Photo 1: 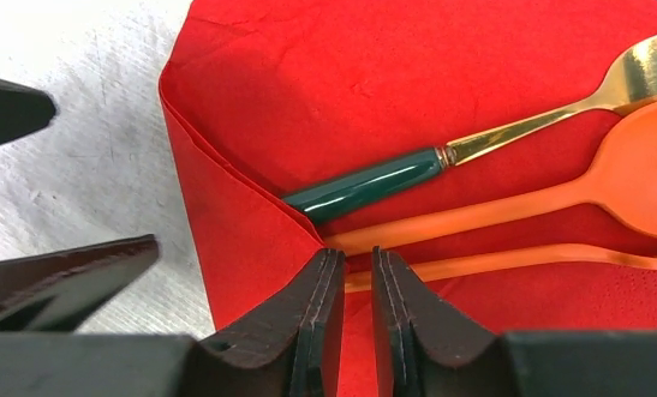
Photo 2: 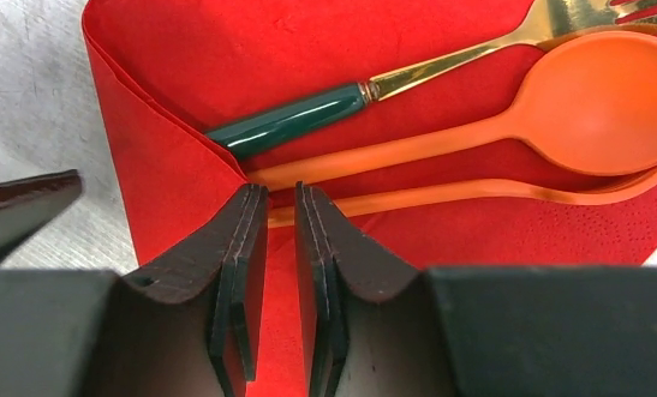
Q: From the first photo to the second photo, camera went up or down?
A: down
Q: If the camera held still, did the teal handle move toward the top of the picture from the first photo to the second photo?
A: yes
